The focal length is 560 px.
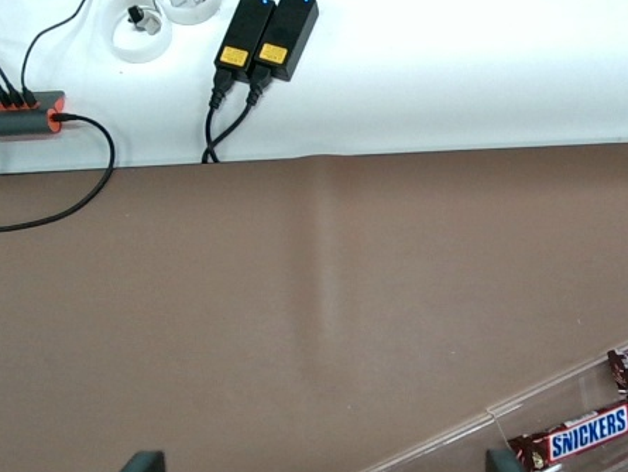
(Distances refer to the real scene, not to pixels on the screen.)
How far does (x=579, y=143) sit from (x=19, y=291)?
672 mm

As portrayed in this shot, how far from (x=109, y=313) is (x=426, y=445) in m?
0.36

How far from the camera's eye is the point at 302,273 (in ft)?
2.04

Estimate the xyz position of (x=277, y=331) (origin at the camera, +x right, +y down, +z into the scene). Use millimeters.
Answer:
(-39, 102, 602)

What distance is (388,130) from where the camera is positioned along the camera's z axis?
68.5 centimetres

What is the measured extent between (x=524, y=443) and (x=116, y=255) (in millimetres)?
474

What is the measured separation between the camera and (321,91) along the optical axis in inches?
27.24

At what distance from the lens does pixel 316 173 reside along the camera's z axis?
0.67 metres

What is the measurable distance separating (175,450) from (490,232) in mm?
408

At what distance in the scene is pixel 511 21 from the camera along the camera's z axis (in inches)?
27.38

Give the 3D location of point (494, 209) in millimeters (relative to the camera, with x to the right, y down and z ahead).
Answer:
(210, -31, 636)

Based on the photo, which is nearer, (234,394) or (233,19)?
(234,394)

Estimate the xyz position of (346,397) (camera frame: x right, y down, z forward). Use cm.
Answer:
(3.3, 16.8, 57.2)

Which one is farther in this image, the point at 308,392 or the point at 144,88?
the point at 144,88

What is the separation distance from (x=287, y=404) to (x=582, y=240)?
0.37m

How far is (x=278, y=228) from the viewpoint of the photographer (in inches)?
25.46

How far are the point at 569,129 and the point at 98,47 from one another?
1.920 feet

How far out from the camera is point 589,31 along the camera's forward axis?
684mm

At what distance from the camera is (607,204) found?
624 millimetres

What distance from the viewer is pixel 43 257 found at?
0.66 meters

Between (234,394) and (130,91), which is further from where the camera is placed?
(130,91)
